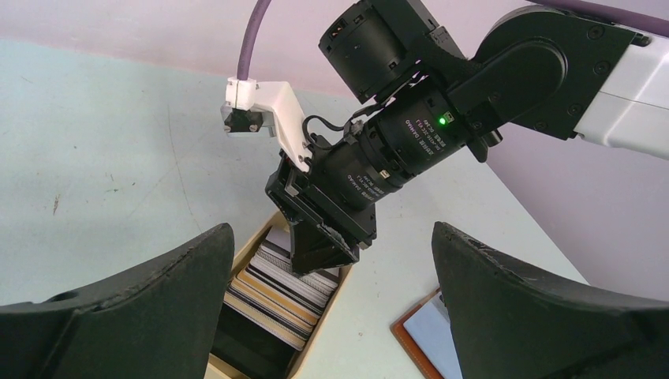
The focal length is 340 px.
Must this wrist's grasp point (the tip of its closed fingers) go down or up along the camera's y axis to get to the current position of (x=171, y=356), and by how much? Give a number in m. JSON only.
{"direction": "down", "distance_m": 0.028}

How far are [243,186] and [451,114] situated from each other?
0.285 metres

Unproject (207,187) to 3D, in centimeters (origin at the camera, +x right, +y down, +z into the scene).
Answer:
(-15.2, -0.4, 39.9)

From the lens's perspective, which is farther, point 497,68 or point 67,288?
point 67,288

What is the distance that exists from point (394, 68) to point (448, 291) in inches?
5.86

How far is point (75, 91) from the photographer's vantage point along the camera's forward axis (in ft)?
1.340

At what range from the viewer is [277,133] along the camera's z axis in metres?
0.244

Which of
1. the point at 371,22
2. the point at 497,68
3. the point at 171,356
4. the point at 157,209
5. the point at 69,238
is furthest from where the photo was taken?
the point at 157,209

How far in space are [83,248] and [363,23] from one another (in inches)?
11.73

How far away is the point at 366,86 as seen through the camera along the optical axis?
22.9 centimetres

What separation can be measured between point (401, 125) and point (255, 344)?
0.705 ft

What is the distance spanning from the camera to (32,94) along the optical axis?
380mm

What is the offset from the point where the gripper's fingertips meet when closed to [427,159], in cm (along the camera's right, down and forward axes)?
(6.6, -4.0, 8.8)

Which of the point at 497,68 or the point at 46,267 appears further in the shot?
the point at 46,267

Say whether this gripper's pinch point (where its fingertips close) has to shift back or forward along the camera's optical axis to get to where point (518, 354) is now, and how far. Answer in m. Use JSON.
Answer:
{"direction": "back", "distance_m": 0.069}

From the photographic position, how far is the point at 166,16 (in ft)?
1.522

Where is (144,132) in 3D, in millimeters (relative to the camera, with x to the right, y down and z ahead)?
(-236, -72, 414)

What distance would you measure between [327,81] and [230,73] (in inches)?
7.28

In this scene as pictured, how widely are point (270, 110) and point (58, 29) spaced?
1.286 ft

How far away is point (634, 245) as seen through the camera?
62.3 cm

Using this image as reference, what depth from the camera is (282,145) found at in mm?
247

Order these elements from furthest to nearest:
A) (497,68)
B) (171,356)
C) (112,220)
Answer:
1. (112,220)
2. (497,68)
3. (171,356)

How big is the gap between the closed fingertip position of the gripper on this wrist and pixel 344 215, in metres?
0.112

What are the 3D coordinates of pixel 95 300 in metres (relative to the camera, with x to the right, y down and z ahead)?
(-0.049, 0.022, 0.069)

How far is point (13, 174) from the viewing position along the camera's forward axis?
0.312 metres

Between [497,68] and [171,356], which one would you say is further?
[497,68]

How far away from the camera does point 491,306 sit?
0.309 ft
